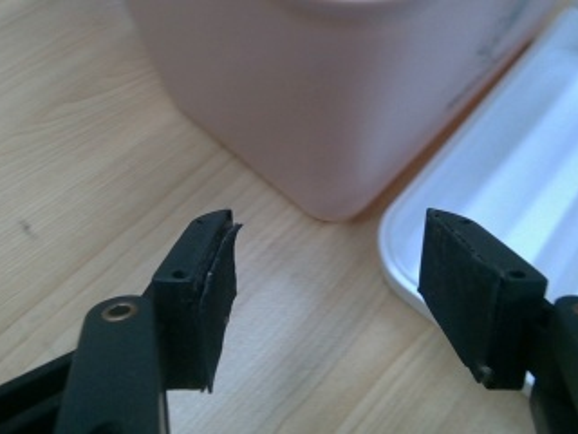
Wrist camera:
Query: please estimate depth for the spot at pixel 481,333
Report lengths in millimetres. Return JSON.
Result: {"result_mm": 76}
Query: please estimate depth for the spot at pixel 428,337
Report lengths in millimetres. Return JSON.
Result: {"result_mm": 176}
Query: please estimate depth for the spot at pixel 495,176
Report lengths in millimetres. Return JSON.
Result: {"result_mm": 212}
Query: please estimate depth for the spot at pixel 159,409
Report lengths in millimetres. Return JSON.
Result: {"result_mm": 50}
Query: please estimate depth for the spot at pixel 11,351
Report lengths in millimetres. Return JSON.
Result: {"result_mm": 180}
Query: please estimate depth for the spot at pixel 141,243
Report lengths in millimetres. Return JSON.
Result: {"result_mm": 202}
